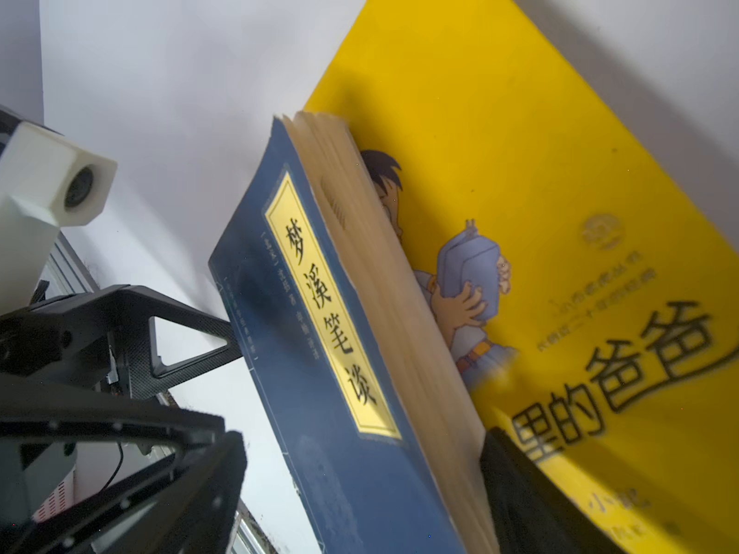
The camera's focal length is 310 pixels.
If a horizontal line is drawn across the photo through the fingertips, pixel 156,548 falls below it.
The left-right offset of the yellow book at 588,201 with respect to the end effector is 61 millimeters right.
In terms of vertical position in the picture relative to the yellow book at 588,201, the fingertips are further down.
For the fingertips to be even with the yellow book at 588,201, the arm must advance 20 millimeters.
